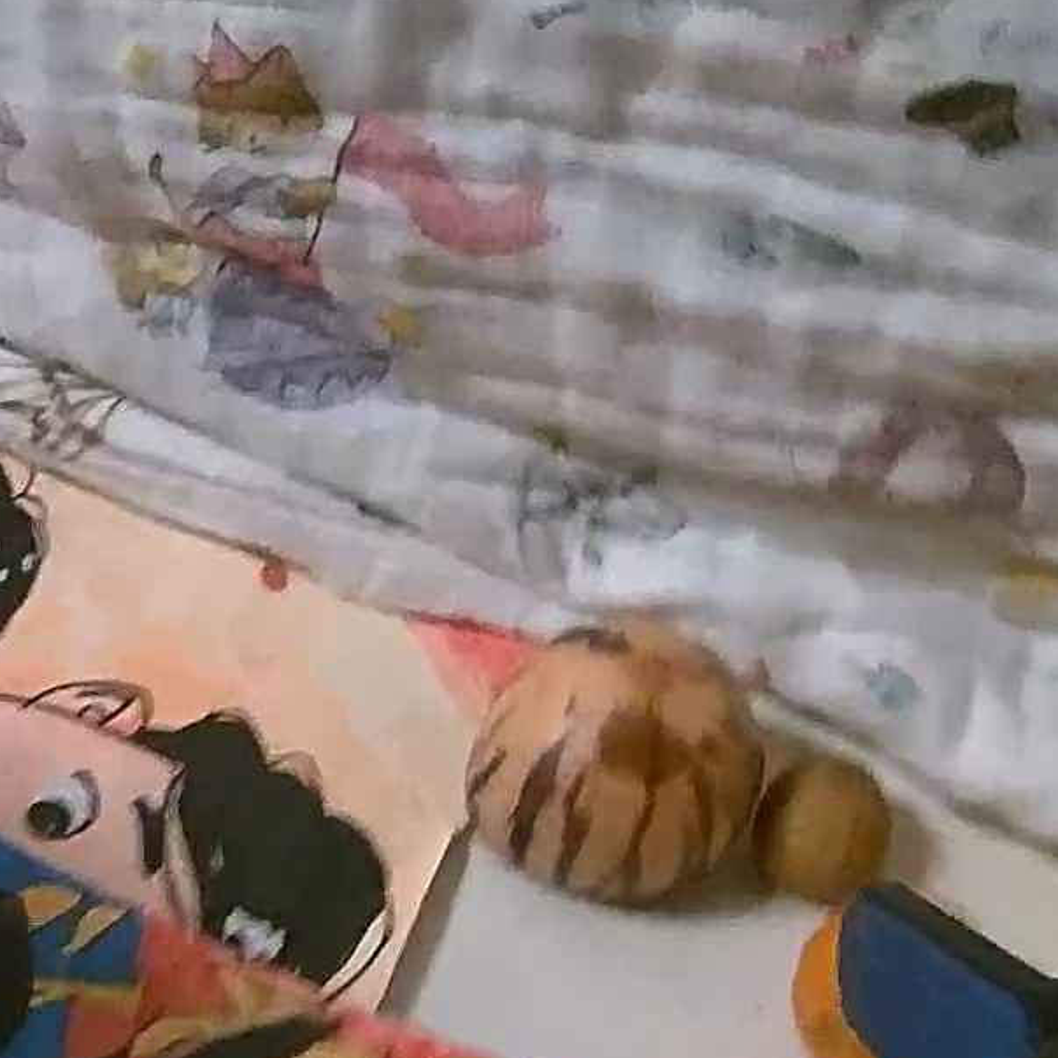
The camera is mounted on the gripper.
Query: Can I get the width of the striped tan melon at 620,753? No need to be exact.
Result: 5 cm
